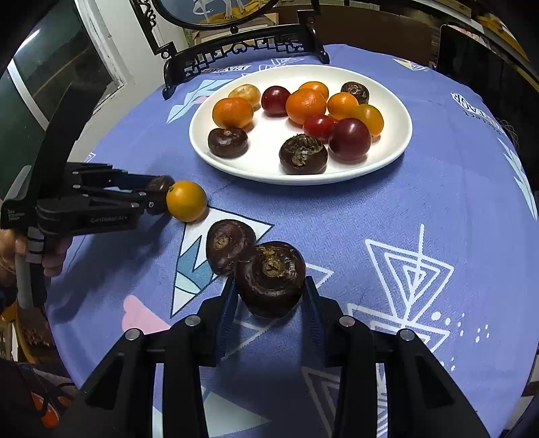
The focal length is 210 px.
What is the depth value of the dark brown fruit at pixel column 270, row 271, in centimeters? That's 11.1cm.
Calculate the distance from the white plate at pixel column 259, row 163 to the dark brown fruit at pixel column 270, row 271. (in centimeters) I get 12.0cm.
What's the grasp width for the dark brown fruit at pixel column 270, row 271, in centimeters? Around 3.8cm across.
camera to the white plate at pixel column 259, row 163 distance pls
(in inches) 7.6in.
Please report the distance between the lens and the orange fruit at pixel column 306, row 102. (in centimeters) 18.4cm from the camera.
